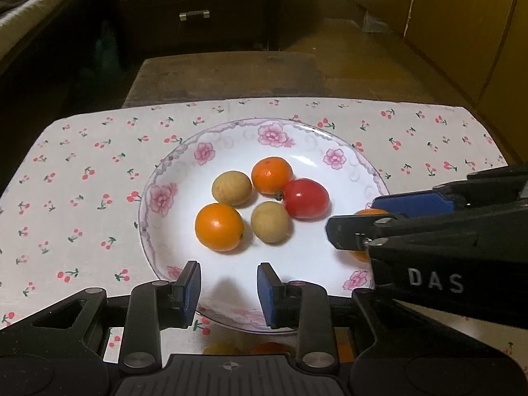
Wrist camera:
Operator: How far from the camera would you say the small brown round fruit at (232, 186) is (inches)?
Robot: 9.2 inches
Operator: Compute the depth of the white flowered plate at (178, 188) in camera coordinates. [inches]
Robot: 9.8 inches
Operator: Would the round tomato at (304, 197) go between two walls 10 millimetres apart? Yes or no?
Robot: no
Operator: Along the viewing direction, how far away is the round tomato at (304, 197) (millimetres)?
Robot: 221 millimetres
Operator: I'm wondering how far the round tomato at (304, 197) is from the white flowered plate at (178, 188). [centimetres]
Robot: 10.2 centimetres
